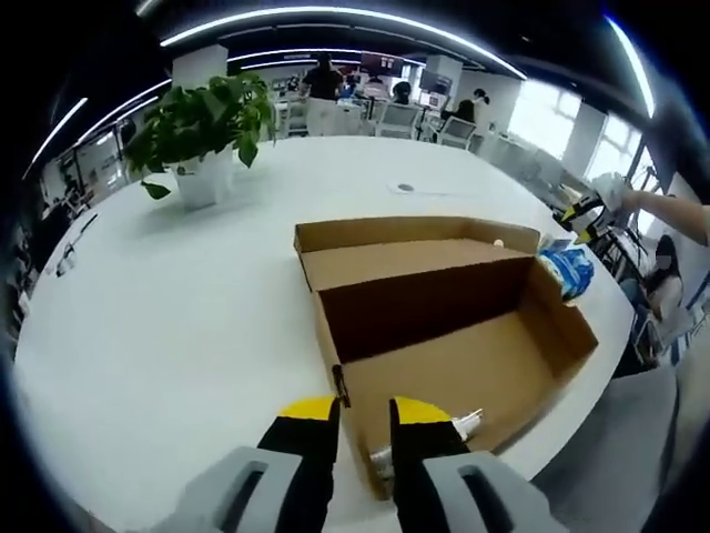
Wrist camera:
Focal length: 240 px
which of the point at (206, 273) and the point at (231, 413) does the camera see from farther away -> point at (206, 273)
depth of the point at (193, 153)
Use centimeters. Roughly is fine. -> 28
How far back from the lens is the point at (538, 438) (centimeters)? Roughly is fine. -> 18
